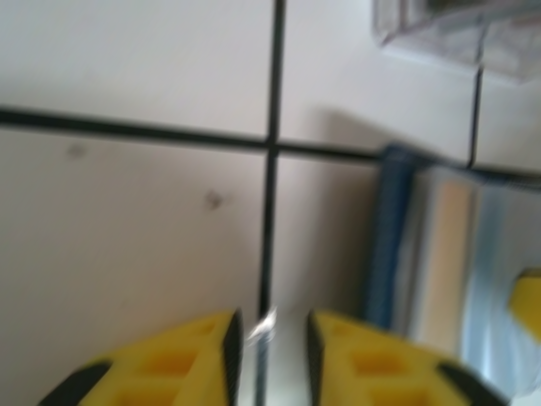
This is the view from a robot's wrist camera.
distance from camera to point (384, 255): 94 mm.
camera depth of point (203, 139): 90 mm.
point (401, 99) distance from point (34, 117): 115 mm.
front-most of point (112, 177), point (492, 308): Point (112, 177).
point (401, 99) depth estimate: 124 mm.
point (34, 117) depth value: 73 mm.
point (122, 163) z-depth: 82 mm.
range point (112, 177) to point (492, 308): 133 mm.
